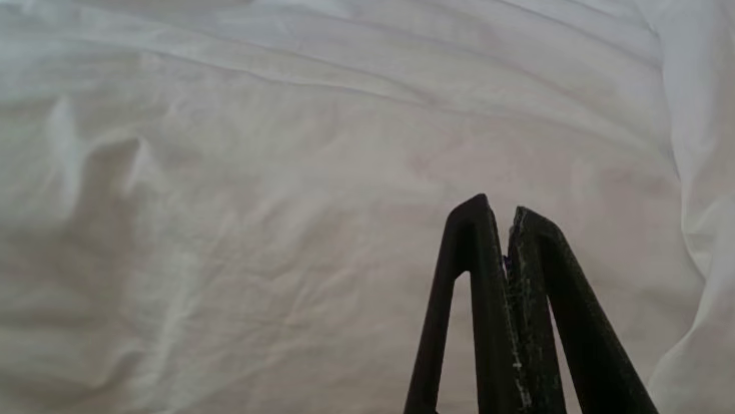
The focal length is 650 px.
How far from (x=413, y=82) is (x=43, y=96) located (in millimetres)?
205

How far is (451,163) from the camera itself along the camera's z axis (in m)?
0.337

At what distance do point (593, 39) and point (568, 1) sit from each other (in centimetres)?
5.8

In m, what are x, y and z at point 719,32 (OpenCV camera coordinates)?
(0.197, -0.099, 0.347)

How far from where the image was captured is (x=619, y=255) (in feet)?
1.000

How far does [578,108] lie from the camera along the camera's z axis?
14.81 inches

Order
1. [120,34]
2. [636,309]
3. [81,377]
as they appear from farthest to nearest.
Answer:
[120,34] → [81,377] → [636,309]

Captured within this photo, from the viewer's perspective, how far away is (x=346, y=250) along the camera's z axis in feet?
1.058

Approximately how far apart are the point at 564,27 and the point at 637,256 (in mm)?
194

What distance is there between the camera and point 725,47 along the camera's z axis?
1.123ft

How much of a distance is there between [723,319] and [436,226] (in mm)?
138

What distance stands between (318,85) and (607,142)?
170 mm

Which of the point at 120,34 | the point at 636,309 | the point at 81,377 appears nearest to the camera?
the point at 636,309

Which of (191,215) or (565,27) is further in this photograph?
(565,27)

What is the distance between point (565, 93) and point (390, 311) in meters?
0.179

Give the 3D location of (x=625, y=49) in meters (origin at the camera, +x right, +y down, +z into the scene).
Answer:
(0.170, -0.104, 0.417)

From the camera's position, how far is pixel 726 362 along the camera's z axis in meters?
0.246

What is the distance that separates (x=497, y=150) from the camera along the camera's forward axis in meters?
0.337

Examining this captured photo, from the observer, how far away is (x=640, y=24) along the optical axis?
0.440 metres

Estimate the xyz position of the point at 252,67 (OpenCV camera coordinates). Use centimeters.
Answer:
(-6.8, -8.3, 41.2)

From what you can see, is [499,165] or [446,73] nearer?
[499,165]

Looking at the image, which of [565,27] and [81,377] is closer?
[81,377]

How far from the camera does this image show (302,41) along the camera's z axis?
44.3 centimetres
